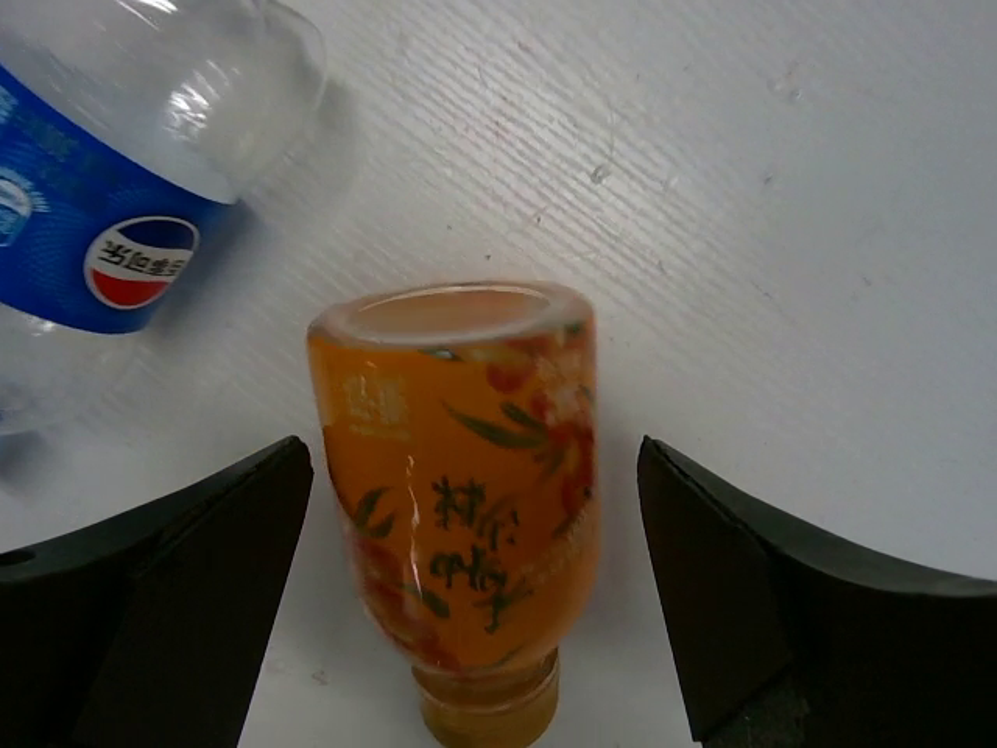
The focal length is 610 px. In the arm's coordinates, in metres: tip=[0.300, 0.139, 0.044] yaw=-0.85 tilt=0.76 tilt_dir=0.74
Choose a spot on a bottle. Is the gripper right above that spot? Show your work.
Bottle: pixel (147, 108)
Going straight down, the gripper lands at: (473, 451)
Offset right in the picture: about -0.095 m
Offset up in the picture: about 0.090 m
Picture right, in the arm's axes = (cos(yaw), sin(yaw)) = (cos(-0.85), sin(-0.85)) = (0.660, -0.751)
Picture up, in the arm's axes = (-sin(yaw), cos(yaw)) = (0.751, 0.660)
Move = offset right * picture right + offset up * picture up = -0.095 * (0.660, -0.751) + 0.090 * (0.751, 0.660) = (0.005, 0.131) m
New position = tip + move = (0.300, 0.139) + (0.005, 0.131) = (0.305, 0.270) m
Distance to move = sqrt(0.005^2 + 0.131^2) = 0.131 m
Lined up (within 0.02 m)? 0.131 >= 0.02, so no
